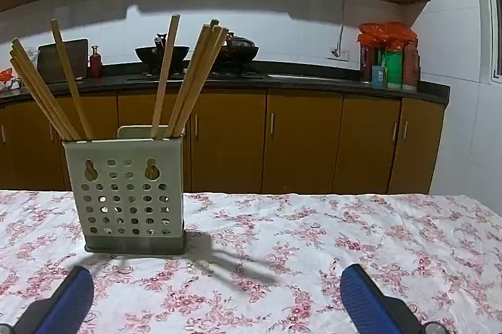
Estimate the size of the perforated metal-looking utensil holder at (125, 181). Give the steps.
Actual size ≈ 15.8 cm
Opposite edges: (122, 126), (125, 253)
Size in the image = sqrt((125 - 122)^2 + (253 - 126)^2) = 127 px
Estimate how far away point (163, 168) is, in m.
0.316
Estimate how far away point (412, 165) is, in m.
1.595
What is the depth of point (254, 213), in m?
0.463
